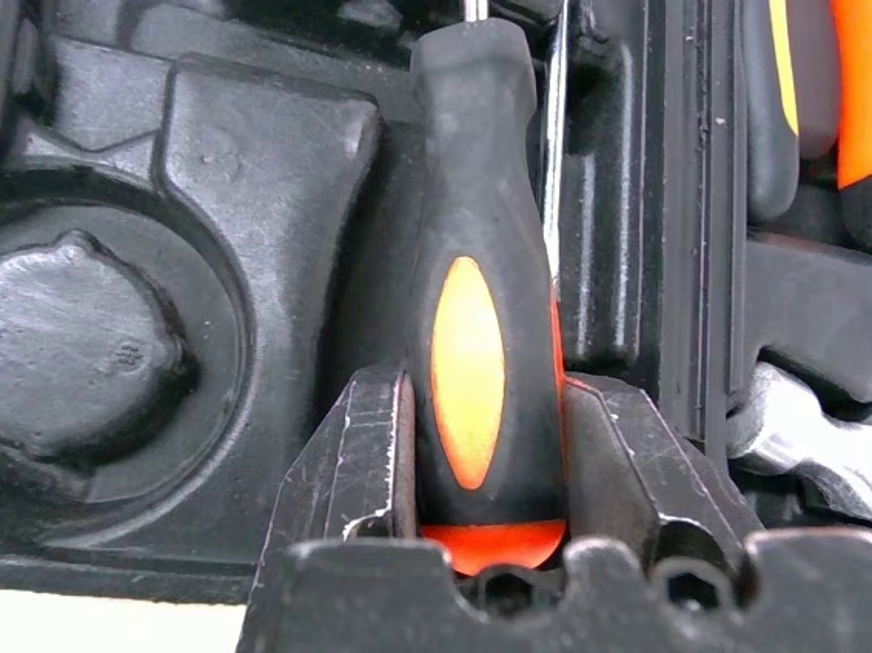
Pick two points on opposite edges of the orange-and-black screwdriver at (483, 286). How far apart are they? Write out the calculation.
Actual size ~ 2.0 cm
Endpoints: (413, 291), (548, 282)
Apparent size = sqrt((548 - 413)**2 + (291 - 282)**2) = 135 px
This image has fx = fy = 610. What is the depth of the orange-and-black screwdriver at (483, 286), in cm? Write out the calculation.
Distance from the camera = focal length * actual size / apparent size = 610 * 2.0 / 135 = 9.0 cm
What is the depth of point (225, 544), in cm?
8.9
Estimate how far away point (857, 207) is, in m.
0.146
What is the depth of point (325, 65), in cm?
11.4
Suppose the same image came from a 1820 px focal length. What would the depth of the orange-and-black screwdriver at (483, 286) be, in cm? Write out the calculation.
Distance from the camera = focal length * actual size / apparent size = 1820 * 2.0 / 135 = 27.0 cm
